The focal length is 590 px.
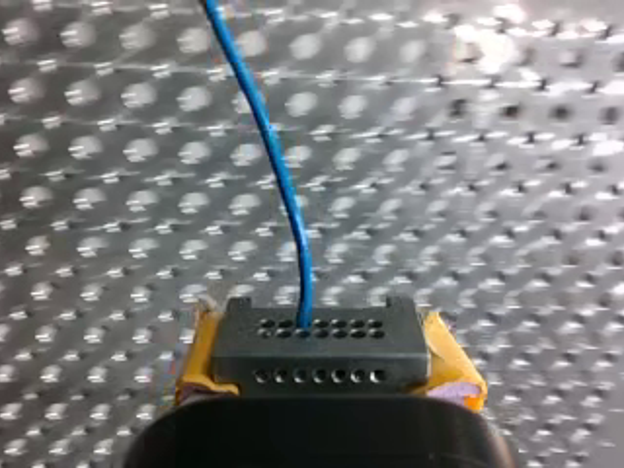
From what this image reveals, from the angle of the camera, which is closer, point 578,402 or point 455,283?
point 455,283

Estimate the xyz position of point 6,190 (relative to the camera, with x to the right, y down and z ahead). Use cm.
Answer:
(-11.6, -1.7, 22.4)

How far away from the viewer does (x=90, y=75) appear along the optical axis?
0.211 meters

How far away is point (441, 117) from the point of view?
22.4cm

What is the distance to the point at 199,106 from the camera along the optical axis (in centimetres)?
21.7

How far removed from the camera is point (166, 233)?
234mm

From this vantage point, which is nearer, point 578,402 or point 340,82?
point 340,82

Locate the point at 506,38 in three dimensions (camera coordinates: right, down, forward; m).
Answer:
(0.070, -0.071, 0.215)

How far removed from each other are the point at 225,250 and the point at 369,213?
0.198ft

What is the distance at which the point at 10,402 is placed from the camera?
10.12 inches

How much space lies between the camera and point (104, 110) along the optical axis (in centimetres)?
21.6

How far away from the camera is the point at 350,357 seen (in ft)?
0.346

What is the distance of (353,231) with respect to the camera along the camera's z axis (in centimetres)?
23.8

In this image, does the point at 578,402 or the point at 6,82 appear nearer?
the point at 6,82

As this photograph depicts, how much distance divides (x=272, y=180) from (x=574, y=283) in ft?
0.450

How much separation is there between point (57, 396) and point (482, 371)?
0.190 metres

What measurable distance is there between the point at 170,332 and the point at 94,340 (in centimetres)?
3.2

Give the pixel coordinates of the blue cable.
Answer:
(285, 195)
